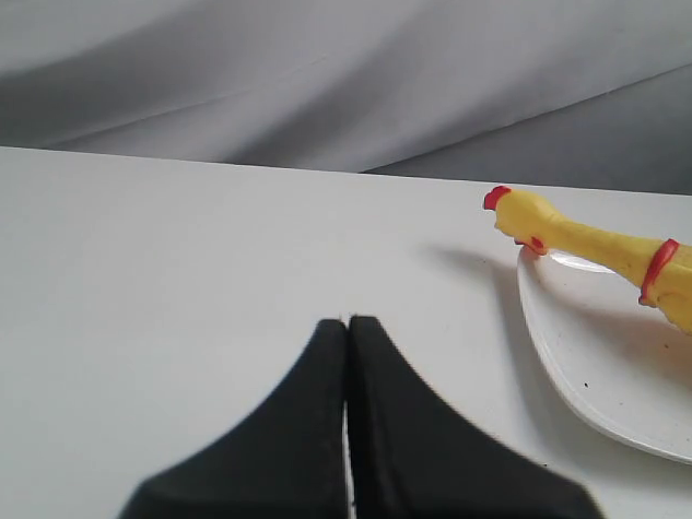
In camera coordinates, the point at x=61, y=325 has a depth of 40.9 cm.
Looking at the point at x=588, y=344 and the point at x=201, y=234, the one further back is the point at x=201, y=234.
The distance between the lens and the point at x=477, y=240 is 53.5 cm.
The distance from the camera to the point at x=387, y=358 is 9.6 cm.
